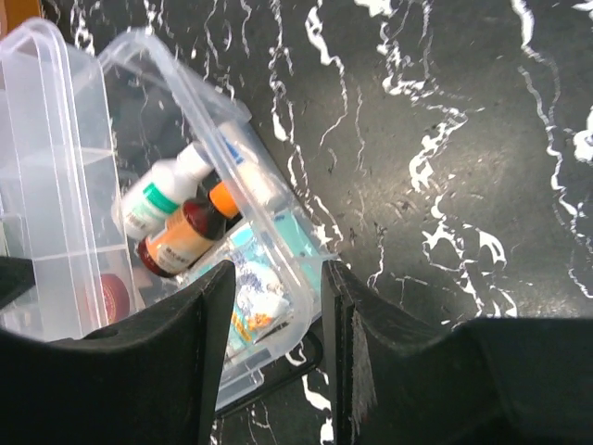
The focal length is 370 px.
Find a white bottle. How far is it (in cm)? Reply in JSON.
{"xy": [170, 183], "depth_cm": 29.5}
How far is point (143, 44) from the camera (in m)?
0.238
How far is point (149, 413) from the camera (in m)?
0.063
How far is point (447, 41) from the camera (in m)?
0.273
